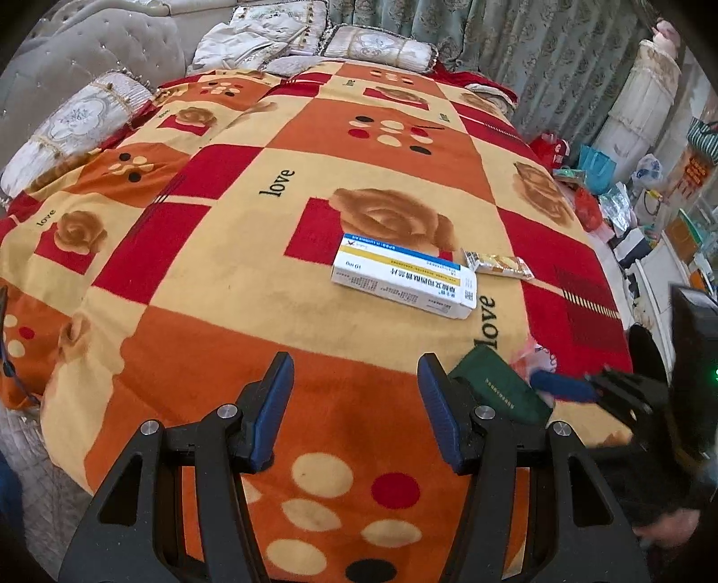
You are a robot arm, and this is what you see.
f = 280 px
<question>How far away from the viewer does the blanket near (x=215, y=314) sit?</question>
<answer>~19.9 cm</answer>
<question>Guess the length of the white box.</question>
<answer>~12.6 cm</answer>
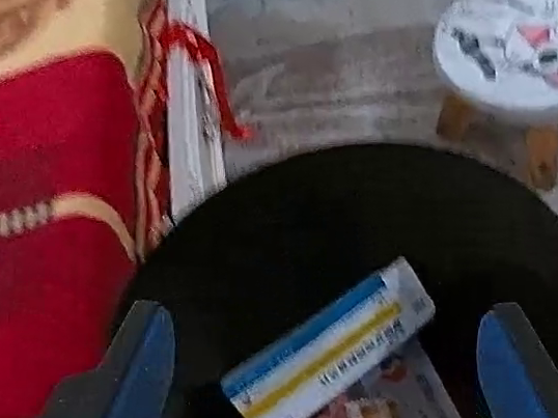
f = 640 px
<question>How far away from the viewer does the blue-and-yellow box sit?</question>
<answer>~34.7 cm</answer>
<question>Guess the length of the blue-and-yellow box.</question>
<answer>~12.5 cm</answer>
